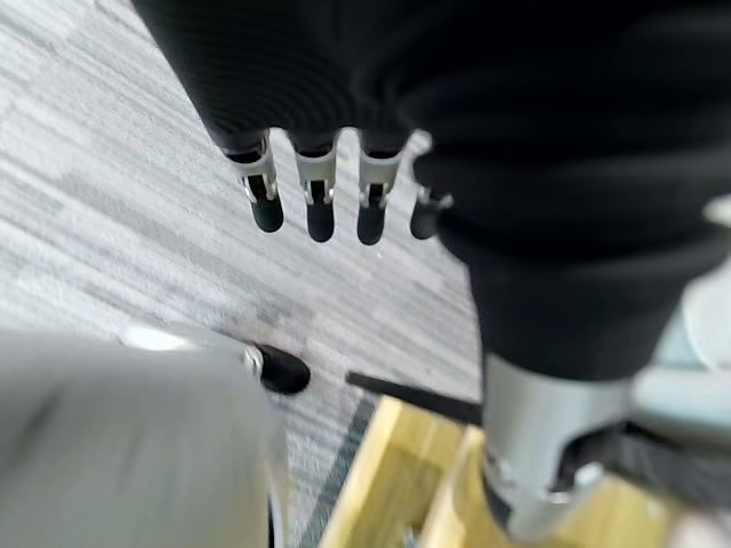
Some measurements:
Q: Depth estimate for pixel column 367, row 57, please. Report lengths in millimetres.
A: 50 mm
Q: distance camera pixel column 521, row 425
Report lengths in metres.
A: 0.080 m
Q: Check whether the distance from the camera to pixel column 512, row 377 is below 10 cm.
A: yes
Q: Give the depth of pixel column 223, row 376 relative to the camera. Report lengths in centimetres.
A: 16.2 cm
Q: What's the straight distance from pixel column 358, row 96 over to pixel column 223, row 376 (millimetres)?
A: 139 mm
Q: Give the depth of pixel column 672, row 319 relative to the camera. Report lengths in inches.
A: 2.4 in
